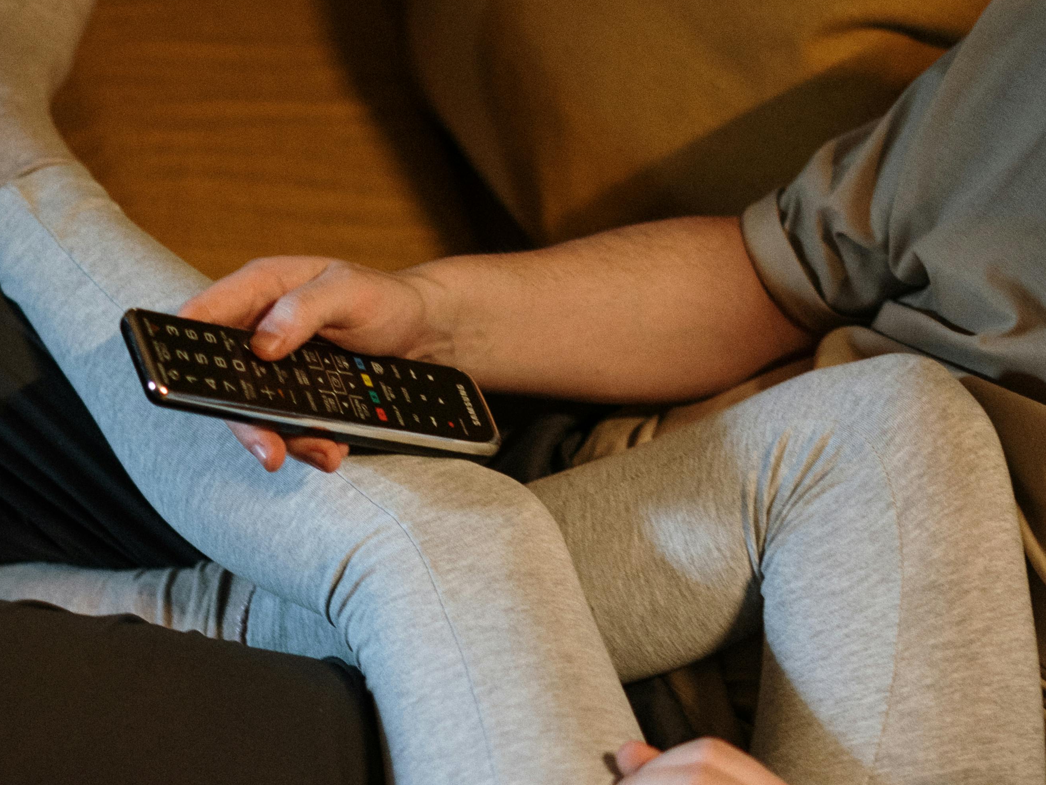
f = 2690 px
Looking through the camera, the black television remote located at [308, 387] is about 1.21 meters away.
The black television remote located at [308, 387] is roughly 0.04 meters across.
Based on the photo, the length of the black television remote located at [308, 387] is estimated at 0.18 meters.
